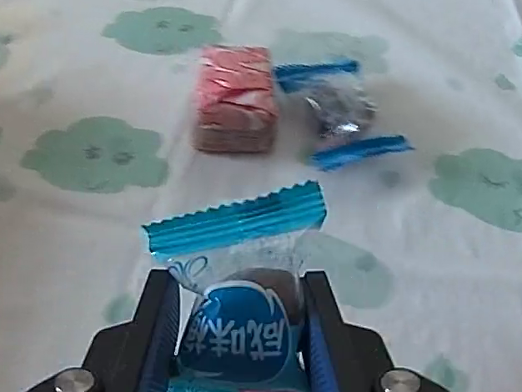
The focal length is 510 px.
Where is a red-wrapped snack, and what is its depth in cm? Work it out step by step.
Pixel: (233, 96)
Endpoints: (194, 99), (274, 100)
Size in pixels = sqrt((274 - 194)^2 + (100 - 99)^2) = 80 px
Physical size ≈ 3.3 cm
Depth = focal length * physical size / size in pixels = 510 * 3.3 / 80 = 21.0 cm
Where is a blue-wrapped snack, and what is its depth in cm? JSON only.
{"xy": [237, 359], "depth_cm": 9.6}
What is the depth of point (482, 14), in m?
0.291
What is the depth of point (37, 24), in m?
0.291
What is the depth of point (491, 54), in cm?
26.4
